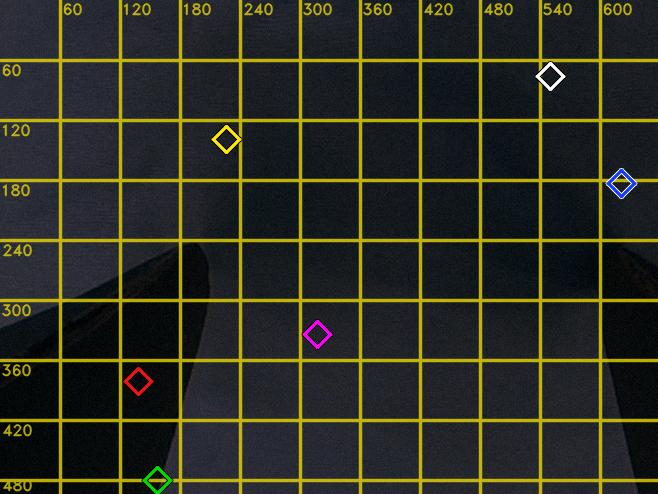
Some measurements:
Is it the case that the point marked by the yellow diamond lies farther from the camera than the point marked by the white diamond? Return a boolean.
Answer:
True
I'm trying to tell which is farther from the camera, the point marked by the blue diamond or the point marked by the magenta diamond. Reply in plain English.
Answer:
That's the point marked by the magenta diamond.
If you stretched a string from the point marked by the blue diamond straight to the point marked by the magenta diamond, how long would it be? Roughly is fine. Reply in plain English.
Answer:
Close to 7 cm.
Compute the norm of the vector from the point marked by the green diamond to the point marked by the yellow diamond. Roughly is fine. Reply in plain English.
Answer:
They're about 6 cm apart.
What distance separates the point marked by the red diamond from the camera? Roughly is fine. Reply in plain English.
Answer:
12 cm from the camera.
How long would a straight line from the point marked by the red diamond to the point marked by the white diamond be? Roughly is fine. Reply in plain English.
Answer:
8 cm
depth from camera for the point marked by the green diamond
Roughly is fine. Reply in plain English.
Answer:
13 cm or so.
